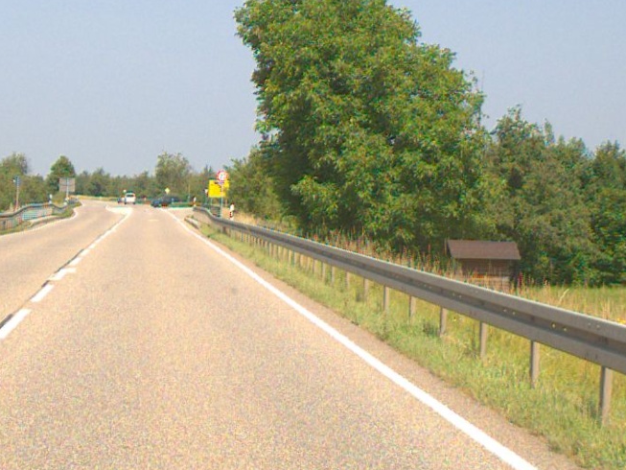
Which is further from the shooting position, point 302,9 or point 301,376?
point 302,9

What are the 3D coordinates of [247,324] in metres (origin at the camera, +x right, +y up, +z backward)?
(-0.80, -1.04, -18.74)

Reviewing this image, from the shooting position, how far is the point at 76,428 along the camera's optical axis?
10.2 meters

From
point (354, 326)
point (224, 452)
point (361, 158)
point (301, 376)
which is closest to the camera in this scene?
point (224, 452)

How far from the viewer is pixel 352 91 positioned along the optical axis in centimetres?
5499

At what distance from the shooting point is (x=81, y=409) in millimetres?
11085

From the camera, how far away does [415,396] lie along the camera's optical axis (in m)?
12.3

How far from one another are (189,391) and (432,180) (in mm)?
43482

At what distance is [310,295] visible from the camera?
2422 centimetres

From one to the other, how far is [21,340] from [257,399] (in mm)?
4984

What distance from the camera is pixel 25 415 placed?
419 inches

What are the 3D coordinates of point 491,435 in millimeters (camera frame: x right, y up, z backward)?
(1162, -1253, -10331)

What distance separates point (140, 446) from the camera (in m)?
9.46

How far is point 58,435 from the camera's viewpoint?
9.89 meters

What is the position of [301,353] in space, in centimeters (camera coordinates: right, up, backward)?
(-12, -112, -1552)

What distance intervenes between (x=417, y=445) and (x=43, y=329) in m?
8.43

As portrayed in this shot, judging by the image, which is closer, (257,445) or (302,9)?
(257,445)

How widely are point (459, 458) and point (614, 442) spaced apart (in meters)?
0.93

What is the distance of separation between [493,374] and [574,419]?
8.34 feet

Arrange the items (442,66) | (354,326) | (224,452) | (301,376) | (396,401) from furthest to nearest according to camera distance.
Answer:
1. (442,66)
2. (354,326)
3. (301,376)
4. (396,401)
5. (224,452)

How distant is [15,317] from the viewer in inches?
746

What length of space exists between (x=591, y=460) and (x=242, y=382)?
162 inches

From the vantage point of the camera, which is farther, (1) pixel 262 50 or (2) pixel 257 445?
(1) pixel 262 50
